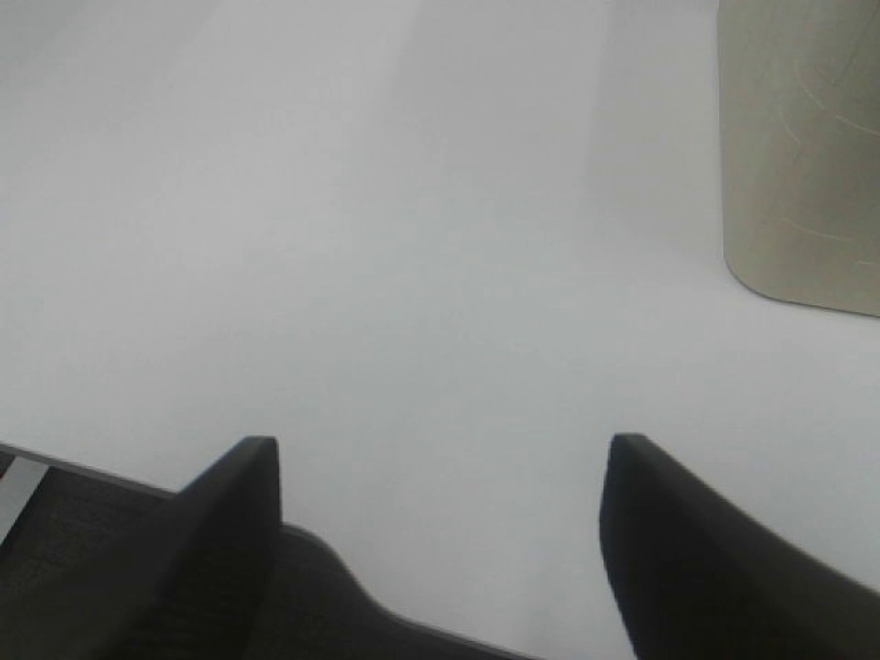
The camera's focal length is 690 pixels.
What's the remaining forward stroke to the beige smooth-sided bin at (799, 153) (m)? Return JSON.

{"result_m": 0.205}

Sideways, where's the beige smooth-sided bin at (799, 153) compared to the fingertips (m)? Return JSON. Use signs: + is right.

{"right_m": 0.162}

